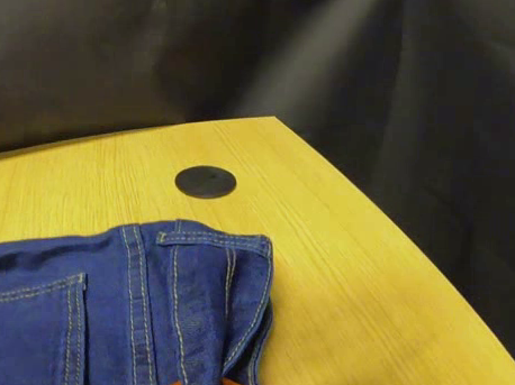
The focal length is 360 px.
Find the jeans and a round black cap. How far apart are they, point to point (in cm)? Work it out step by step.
Jeans: at (114, 323), depth ≈ 18.4 cm
Round black cap: at (205, 181), depth ≈ 34.1 cm
Offset across the image ≈ 12.1 cm
Depth offset = 34.1 - 18.4 = 15.7 cm
Straight-line distance = √(offset across the image² + depth offset²) = √(12.1² + 15.7²) = 19.8 cm
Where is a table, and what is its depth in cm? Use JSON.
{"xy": [384, 290], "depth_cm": 23.5}
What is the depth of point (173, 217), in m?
0.301
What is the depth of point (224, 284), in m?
0.186
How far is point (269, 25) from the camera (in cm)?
35.6
